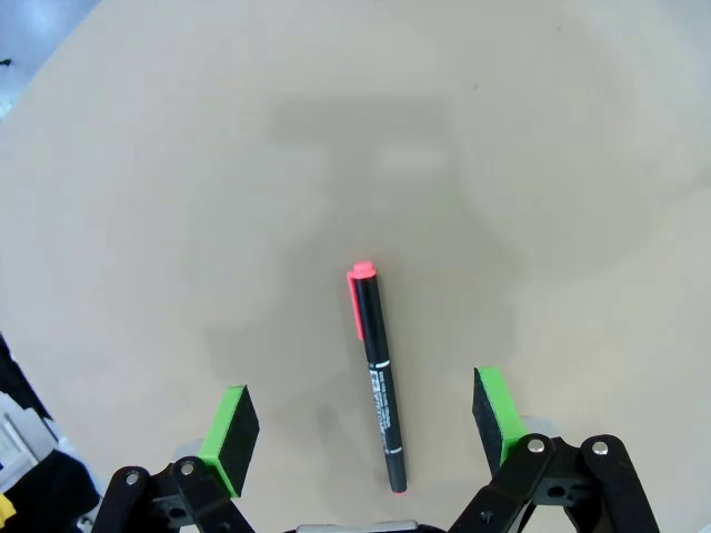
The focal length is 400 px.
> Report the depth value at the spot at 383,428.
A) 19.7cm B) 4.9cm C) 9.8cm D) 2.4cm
A
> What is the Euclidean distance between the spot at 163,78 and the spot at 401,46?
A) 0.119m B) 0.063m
A
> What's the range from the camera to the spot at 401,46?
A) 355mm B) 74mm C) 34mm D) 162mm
D
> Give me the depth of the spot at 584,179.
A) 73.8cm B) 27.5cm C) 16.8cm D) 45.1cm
C
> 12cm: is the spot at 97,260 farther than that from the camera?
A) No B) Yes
B
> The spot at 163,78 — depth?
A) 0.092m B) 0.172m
B
